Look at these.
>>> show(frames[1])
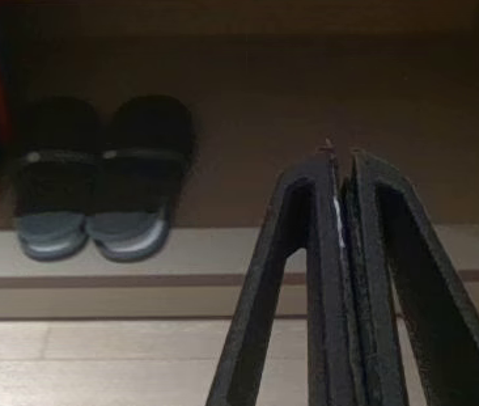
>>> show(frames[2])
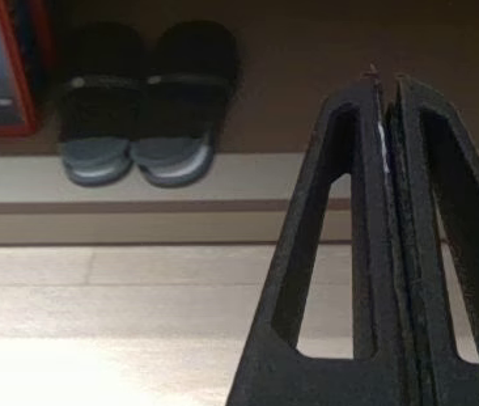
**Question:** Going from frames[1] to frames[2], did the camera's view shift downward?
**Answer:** yes

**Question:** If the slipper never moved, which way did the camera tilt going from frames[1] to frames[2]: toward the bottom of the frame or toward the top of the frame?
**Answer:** toward the bottom of the frame

